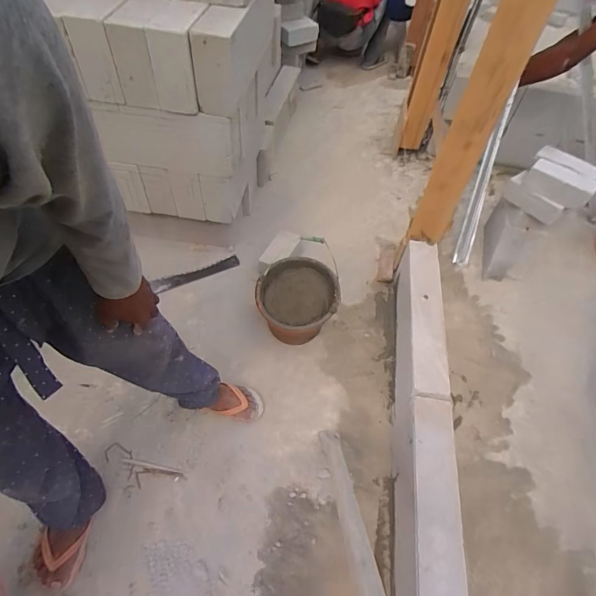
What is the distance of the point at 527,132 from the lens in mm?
1946

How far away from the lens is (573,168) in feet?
4.366

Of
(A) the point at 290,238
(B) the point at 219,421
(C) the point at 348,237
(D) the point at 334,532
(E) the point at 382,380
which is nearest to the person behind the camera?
(D) the point at 334,532

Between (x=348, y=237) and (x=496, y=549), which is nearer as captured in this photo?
(x=496, y=549)

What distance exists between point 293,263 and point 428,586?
930mm

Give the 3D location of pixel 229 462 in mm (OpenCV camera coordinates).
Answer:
(-193, 466, 1089)

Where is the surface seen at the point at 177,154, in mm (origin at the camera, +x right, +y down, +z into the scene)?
(-375, -445, 1191)

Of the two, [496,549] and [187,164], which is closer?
[496,549]

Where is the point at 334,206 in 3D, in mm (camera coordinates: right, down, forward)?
(176, -443, 1858)

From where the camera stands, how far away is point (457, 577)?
778 millimetres

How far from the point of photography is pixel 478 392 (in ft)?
4.185

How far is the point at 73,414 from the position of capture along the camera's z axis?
116.9cm

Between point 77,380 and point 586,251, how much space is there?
2286 millimetres

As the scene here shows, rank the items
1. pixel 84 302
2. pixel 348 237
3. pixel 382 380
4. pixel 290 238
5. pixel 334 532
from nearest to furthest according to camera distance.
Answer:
pixel 84 302
pixel 334 532
pixel 382 380
pixel 290 238
pixel 348 237

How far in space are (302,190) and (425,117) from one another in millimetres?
781

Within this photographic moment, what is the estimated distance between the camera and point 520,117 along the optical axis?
1.869 metres

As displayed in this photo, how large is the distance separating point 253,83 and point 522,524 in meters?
1.552

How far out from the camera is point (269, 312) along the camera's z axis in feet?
3.926

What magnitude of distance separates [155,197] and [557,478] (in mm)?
1553

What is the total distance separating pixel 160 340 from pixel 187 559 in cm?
59.6

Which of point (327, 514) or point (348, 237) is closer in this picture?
point (327, 514)

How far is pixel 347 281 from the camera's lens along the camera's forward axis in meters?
1.552

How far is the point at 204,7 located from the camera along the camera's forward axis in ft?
3.264
